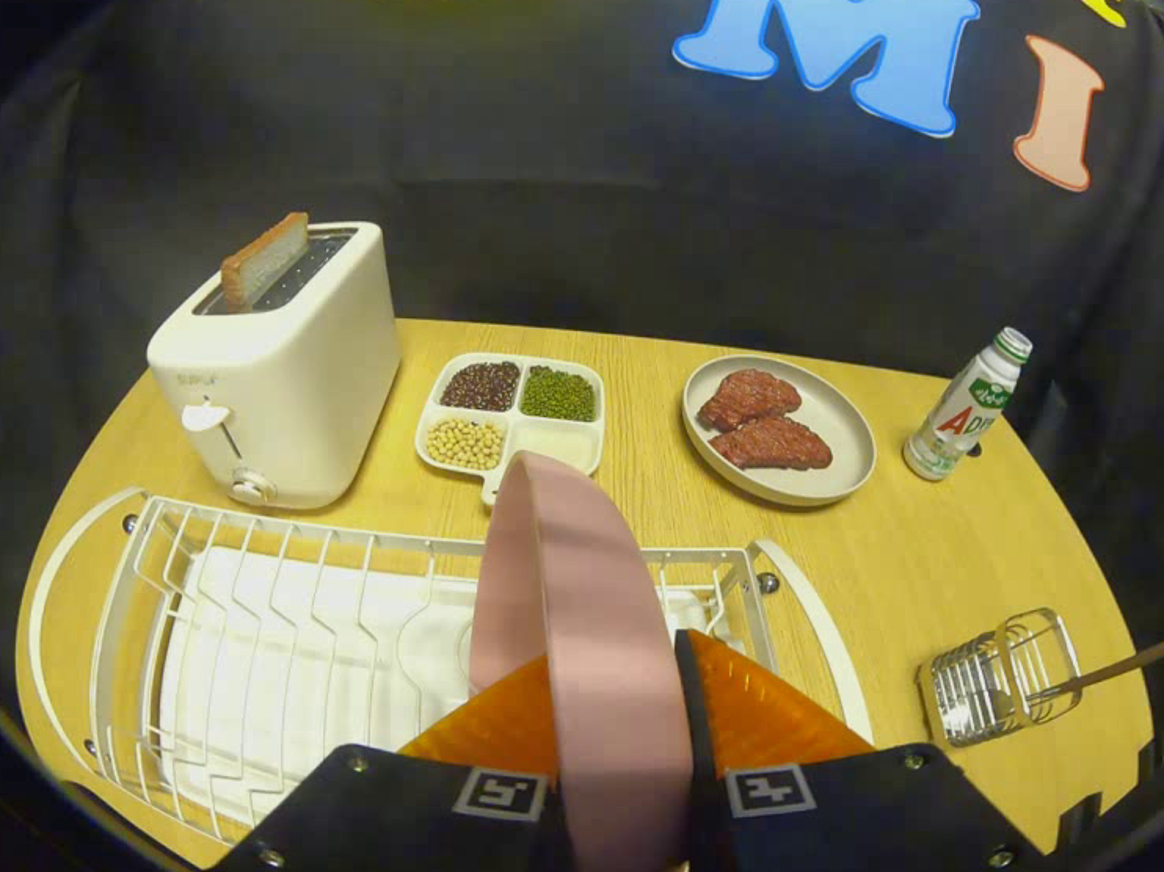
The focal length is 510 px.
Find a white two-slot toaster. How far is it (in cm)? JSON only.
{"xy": [276, 370], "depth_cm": 23.4}
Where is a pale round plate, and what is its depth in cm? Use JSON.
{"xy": [843, 424], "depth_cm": 52.3}
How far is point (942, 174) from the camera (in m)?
0.498
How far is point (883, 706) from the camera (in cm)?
29.0
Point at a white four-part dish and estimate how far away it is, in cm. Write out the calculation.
Pixel: (516, 417)
Opposite edges: (418, 422), (602, 440)
Size in the image = sqrt((602 - 418)**2 + (440 - 422)**2) = 185 px
Actual size ~ 16.0 cm
Distance = focal length * actual size / size in the image = 510 * 16.0 / 185 = 44.1 cm
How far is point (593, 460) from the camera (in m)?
0.411
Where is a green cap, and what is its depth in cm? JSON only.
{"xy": [1012, 345], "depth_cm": 38.9}
